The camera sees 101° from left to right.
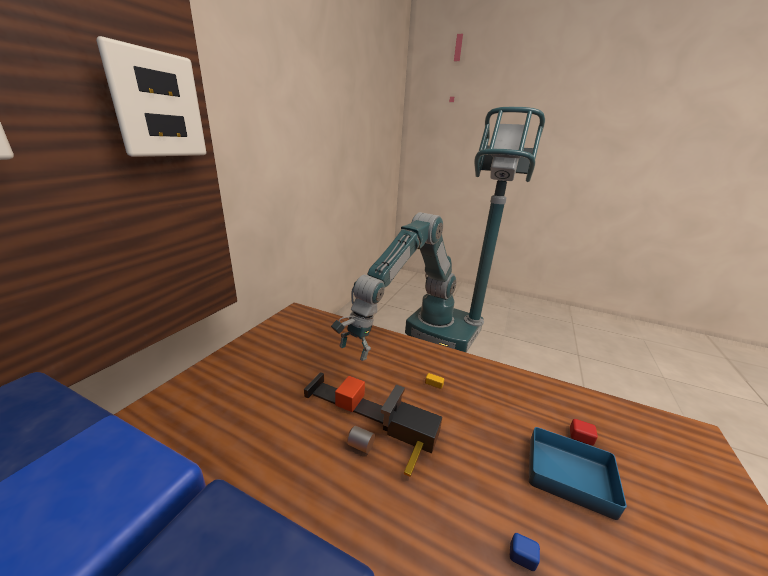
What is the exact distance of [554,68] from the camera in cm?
286.5

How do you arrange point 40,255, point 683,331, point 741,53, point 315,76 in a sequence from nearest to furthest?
point 40,255
point 315,76
point 741,53
point 683,331

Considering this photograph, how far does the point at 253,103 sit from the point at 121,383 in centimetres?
154.2

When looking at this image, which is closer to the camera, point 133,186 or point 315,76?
point 133,186

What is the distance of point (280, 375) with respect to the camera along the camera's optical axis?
1076 mm

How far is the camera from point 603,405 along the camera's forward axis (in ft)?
3.382

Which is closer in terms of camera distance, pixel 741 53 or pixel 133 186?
pixel 133 186

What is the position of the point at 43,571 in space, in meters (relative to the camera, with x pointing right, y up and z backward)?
(-0.335, -0.279, -0.313)

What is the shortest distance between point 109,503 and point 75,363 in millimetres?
964

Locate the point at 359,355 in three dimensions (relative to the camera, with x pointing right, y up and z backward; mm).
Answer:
(-92, -254, -1197)

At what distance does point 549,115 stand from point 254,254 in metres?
2.946

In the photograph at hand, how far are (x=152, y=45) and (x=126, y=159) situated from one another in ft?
1.255

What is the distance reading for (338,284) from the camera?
10.016 ft

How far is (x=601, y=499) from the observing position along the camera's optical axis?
703mm

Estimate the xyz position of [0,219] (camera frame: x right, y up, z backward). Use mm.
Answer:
(-994, 178, -825)

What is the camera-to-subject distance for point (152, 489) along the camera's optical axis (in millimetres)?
389

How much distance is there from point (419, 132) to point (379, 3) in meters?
1.184

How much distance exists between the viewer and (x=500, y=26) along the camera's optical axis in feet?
9.558

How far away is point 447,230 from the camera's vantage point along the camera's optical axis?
150.25 inches

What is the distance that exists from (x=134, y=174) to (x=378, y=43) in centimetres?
253.7

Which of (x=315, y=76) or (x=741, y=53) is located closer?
(x=315, y=76)

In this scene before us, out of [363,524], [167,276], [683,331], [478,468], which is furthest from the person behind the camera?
[683,331]

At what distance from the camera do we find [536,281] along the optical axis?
142.02 inches
